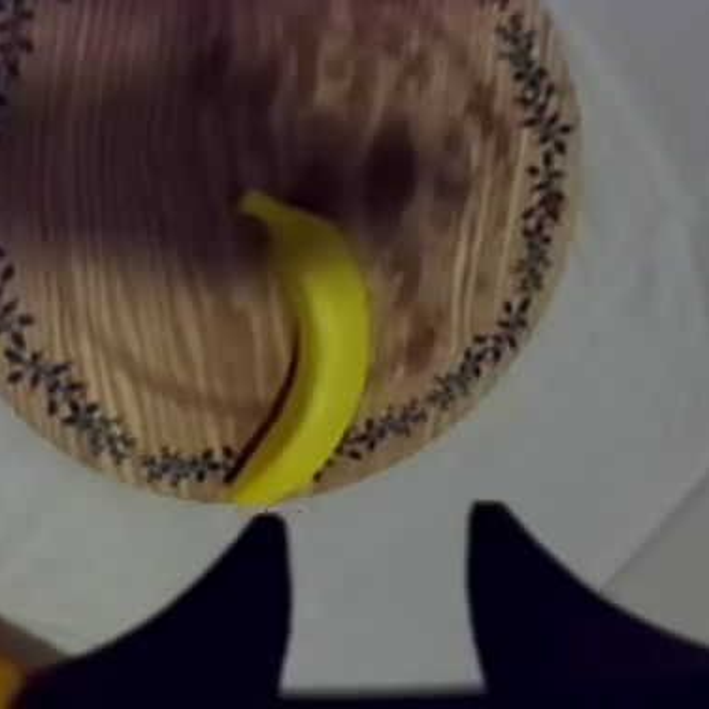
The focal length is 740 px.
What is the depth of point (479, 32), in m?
0.313
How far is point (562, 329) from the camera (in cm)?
41.3
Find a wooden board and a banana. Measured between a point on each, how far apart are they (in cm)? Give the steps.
Wooden board: pixel (381, 110), depth ≈ 31.6 cm
Banana: pixel (312, 257), depth ≈ 30.6 cm
Difference across the image ≈ 7.4 cm
Depth difference = 31.6 - 30.6 = 1.0 cm
Total distance = sqrt(difference across the image^2 + depth difference^2) = sqrt(7.4^2 + 1.0^2) = 7.5 cm
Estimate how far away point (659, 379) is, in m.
0.465
